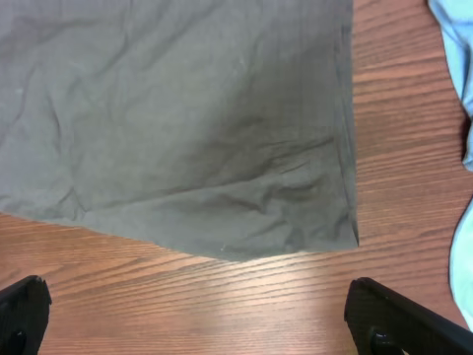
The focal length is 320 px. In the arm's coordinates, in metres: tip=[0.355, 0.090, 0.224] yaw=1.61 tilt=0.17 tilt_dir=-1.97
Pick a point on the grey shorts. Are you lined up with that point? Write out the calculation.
Grey shorts: pixel (139, 119)
Where the gripper would land: (235, 129)
Offset right in the image ≈ -0.098 m
Offset up in the image ≈ 0.005 m
Image right, in the arm's axes = (cos(yaw), sin(yaw)) = (cos(1.61), sin(1.61)) = (-0.039, 0.999)
Image up, in the arm's axes = (-sin(yaw), cos(yaw)) = (-0.999, -0.039)
Move = offset right × image right + offset up × image up = -0.098 × (-0.039, 0.999) + 0.005 × (-0.999, -0.039) = (-0.001, -0.098) m
Target = tip + move = (0.355, 0.090) + (-0.001, -0.098) = (0.354, -0.008) m
Length of the move = √((-0.001)² + (-0.098)²) = 0.098 m
Lined up (within 0.02 m)? 0.098 ≥ 0.02, so no
